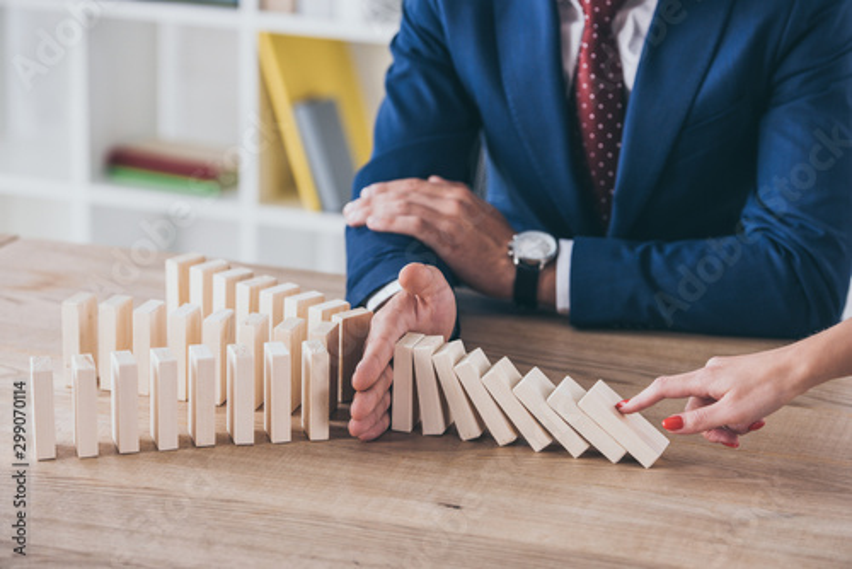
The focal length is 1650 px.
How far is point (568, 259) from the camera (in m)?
1.477
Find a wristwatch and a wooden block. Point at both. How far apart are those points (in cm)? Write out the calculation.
Wristwatch: pixel (530, 264), depth ≈ 147.3 cm
Wooden block: pixel (164, 399), depth ≈ 116.6 cm
Offset in the image plane ≈ 29.6 cm
Depth offset = 147.3 − 116.6 = 30.7 cm
Total distance = √(offset in the image plane² + depth offset²) = √(29.6² + 30.7²) = 42.6 cm
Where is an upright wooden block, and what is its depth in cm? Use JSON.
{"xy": [125, 402], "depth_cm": 116.2}
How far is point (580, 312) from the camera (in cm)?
141.1
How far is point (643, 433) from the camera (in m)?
1.176
